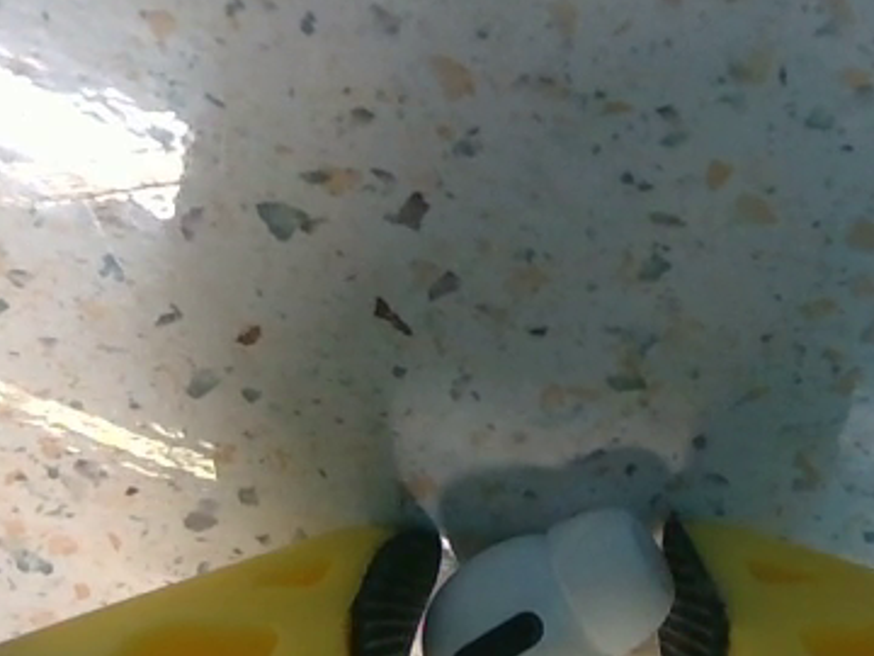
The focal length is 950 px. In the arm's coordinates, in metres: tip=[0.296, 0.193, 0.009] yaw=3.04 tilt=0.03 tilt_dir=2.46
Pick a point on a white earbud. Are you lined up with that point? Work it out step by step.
White earbud: pixel (528, 628)
Where the gripper would land: (532, 567)
Error right in the image ≈ 0.000 m
Error up in the image ≈ 0.003 m
Image right, in the arm's axes = (cos(yaw), sin(yaw)) = (cos(3.04), sin(3.04)) = (-0.995, 0.101)
Image up, in the arm's axes = (-sin(yaw), cos(yaw)) = (-0.101, -0.995)
Move = error right · image right + error up · image up = 0.000 · (-0.995, 0.101) + 0.003 · (-0.101, -0.995) = (0.000, -0.003) m
Goal = tip + move = (0.296, 0.193) + (0.000, -0.003) = (0.296, 0.190) m
Length of the move = √(0.000² + (-0.003)²) = 0.003 m
Lined up (within 0.02 m)? 0.003 < 0.02, so yes
